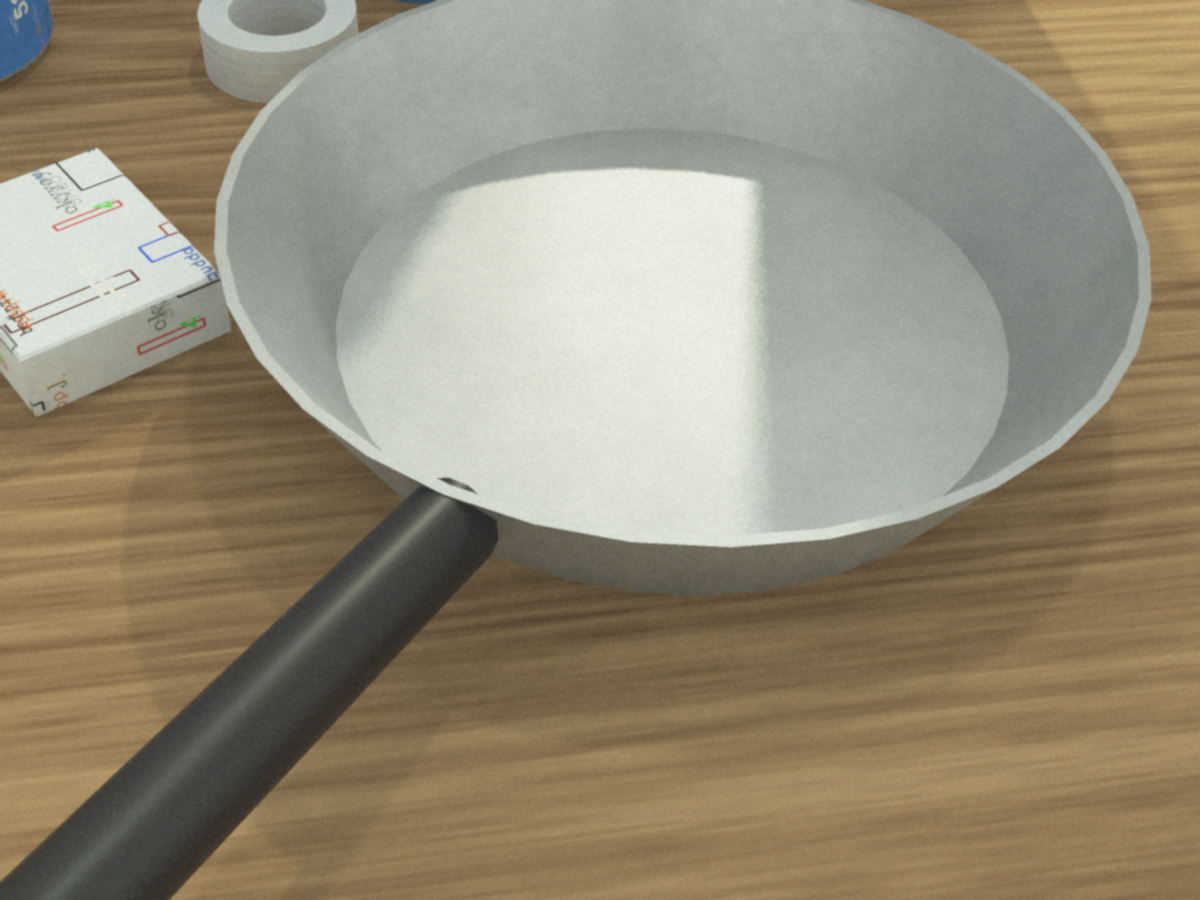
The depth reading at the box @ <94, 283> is 42.9 centimetres.
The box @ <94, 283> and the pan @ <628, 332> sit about 14.3 centimetres from each other.
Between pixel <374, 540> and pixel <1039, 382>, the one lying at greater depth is pixel <1039, 382>.
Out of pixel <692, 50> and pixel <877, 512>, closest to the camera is pixel <877, 512>.
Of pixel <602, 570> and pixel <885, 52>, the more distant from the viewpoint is pixel <885, 52>.
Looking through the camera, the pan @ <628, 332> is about 44.8 centimetres away.
